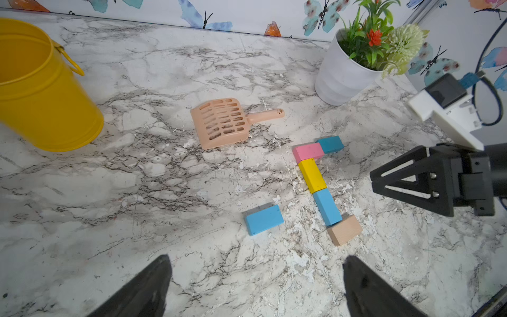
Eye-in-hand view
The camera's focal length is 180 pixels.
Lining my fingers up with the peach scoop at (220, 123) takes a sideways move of 6 cm left.
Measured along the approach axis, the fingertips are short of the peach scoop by 25 cm.
